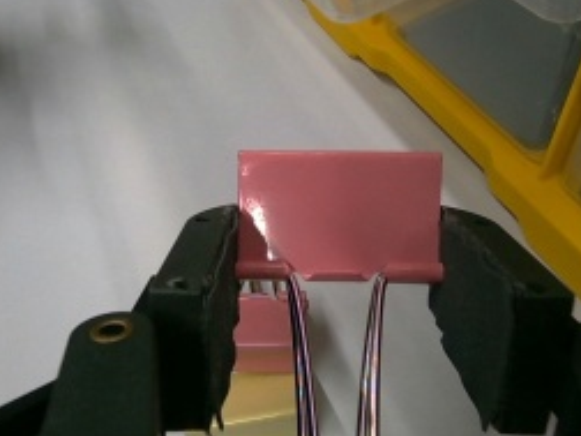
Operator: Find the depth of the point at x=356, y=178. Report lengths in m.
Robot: 0.090 m.
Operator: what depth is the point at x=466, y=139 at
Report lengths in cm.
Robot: 21.4 cm.
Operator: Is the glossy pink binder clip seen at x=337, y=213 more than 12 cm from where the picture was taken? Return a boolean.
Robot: False
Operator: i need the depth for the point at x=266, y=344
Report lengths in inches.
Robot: 6.6 in.
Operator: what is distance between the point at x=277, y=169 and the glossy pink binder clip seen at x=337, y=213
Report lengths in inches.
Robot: 0.5 in.
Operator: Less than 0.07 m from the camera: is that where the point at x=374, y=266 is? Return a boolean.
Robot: False
